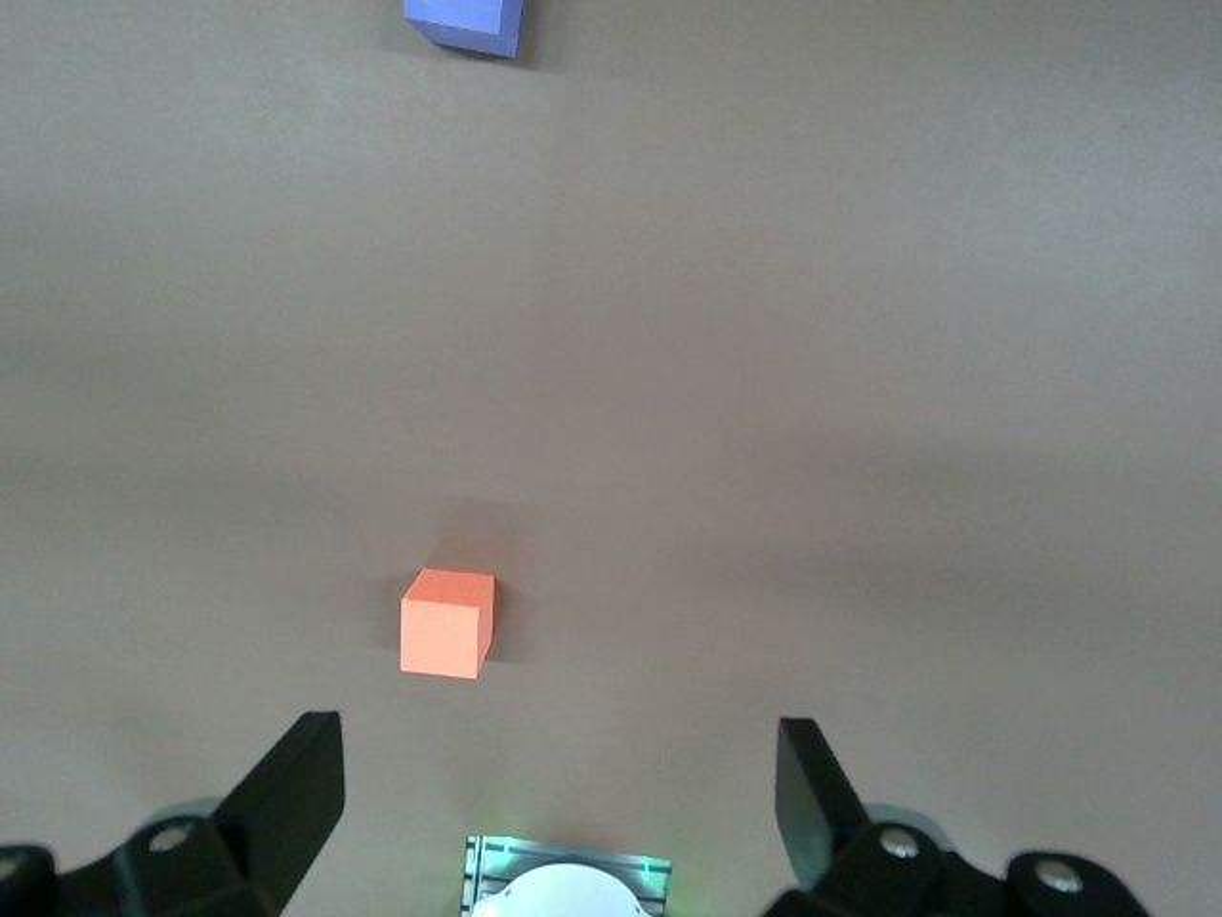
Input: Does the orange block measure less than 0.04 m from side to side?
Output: no
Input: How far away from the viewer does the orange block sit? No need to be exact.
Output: 0.57 m
